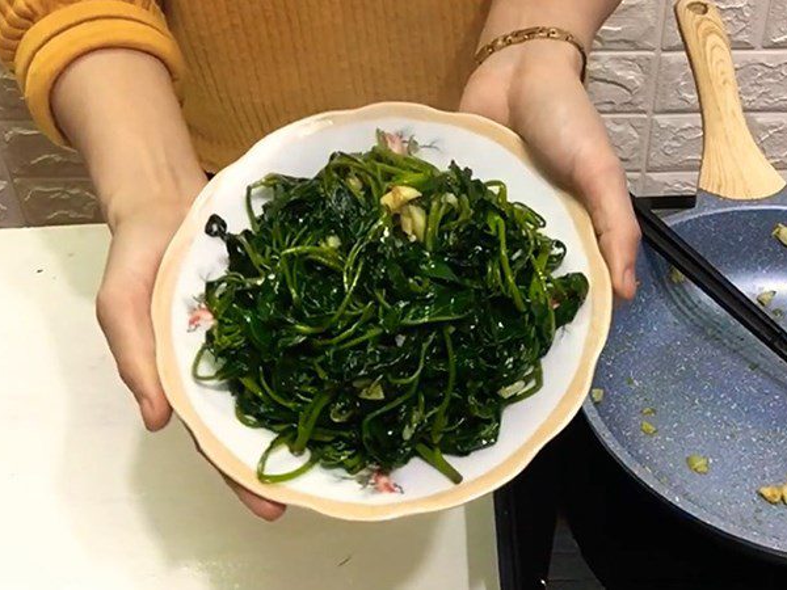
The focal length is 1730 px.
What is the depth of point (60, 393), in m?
0.996
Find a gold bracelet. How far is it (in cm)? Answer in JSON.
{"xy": [530, 37], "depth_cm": 99.3}
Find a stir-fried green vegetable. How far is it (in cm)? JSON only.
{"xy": [384, 314], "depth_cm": 86.6}
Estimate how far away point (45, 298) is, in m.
1.053
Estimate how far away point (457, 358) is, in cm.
86.1
